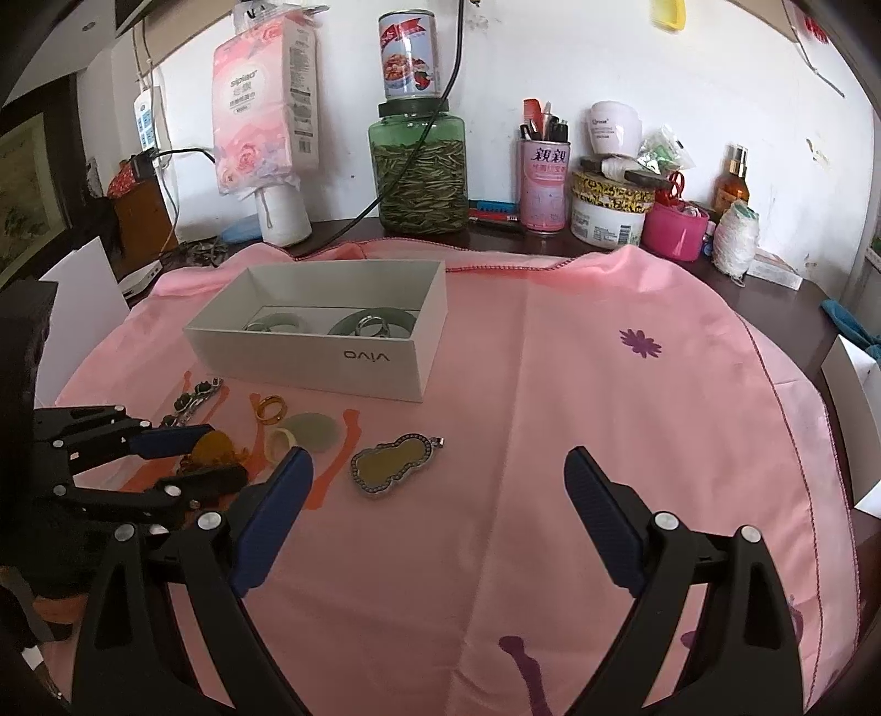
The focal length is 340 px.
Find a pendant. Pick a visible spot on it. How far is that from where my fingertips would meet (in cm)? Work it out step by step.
Where the fingertips would meet: at (440, 453), depth ≈ 12.9 cm
Pendant: at (394, 466), depth ≈ 16.1 cm
Ahead = object depth − fingertip depth = 16.1 − 12.9 = 3.2 cm
Right of the fingertips ≈ -2.2 cm
Down from the fingertips ≈ 1.6 cm
Straight-line distance = √(ahead² + right² + down²) = √(3.2² + (-2.2)² + 1.6²) = 4.2 cm
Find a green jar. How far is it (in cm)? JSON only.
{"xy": [422, 171], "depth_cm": 34.3}
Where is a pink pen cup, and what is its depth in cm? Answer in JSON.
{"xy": [543, 188], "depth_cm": 35.1}
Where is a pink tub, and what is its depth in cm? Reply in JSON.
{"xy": [675, 229], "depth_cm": 31.7}
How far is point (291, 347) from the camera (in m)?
0.187
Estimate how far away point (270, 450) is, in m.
0.176
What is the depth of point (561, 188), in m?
0.350
